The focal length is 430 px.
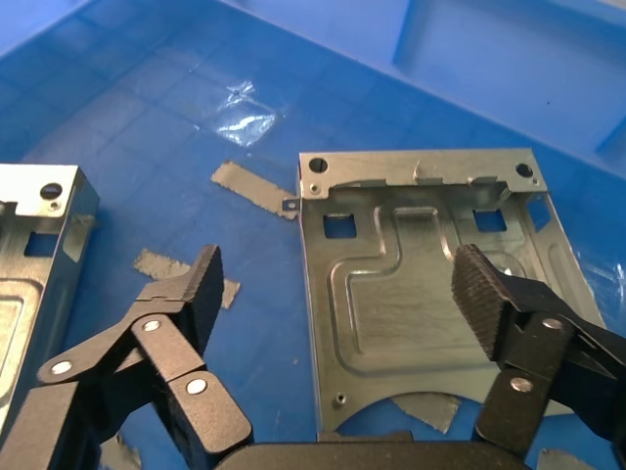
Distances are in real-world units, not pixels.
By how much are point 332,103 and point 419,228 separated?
0.109m

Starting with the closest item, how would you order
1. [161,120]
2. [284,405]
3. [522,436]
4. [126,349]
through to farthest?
1. [522,436]
2. [126,349]
3. [284,405]
4. [161,120]

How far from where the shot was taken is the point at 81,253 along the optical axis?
21.8 centimetres

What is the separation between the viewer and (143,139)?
26.4cm

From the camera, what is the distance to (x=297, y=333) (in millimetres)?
214

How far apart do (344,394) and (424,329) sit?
5.2cm

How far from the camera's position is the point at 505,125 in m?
0.293

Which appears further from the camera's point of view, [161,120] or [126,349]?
[161,120]

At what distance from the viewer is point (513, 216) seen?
0.805 ft

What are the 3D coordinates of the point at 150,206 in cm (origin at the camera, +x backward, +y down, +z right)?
(-24.3, -1.6, -9.2)

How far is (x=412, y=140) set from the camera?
28.1cm

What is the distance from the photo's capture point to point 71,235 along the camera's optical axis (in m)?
0.212

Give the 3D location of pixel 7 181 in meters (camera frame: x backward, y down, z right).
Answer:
(-0.211, -0.026, -0.152)

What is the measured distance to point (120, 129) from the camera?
0.872 feet

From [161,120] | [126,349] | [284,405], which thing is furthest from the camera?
[161,120]

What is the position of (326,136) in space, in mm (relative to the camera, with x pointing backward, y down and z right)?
(-277, -63, 9)

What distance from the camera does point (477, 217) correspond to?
0.813 feet

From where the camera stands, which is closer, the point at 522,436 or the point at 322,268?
the point at 522,436

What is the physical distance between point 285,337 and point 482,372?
0.321 ft

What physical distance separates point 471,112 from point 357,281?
161mm

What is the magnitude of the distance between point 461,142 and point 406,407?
17.6cm

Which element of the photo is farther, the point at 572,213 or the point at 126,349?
the point at 572,213

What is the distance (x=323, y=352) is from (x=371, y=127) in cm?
15.5
